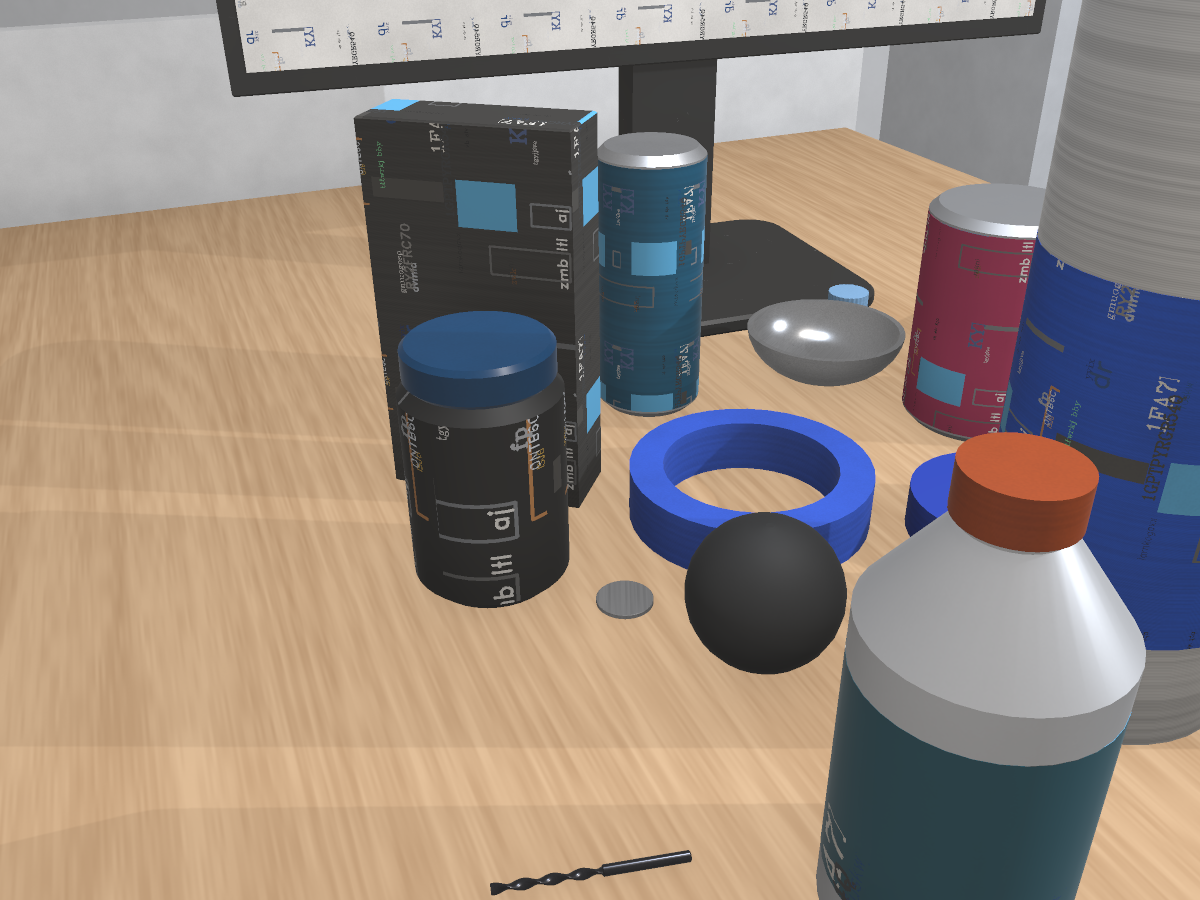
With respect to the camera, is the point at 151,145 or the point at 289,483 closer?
the point at 289,483

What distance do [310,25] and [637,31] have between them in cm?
18.4

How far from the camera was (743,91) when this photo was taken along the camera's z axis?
1.037m

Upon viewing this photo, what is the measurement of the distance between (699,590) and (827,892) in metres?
0.107

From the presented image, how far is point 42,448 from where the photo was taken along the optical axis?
0.544m

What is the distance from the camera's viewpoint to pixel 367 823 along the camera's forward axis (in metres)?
0.337

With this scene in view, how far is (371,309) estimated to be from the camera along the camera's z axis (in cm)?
69.7

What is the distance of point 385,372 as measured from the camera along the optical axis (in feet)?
1.596

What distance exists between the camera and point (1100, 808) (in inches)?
10.43

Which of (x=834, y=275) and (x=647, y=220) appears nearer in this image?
(x=647, y=220)

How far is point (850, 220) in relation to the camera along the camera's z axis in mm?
842

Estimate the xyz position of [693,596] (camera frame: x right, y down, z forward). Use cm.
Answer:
(3.2, 5.0, 37.9)

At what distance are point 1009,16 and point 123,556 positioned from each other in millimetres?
620

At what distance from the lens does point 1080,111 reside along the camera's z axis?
0.986 feet

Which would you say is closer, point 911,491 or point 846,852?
point 846,852

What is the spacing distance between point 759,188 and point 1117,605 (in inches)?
28.14

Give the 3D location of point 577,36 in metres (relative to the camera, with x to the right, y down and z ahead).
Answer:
(-0.013, -0.235, 0.625)

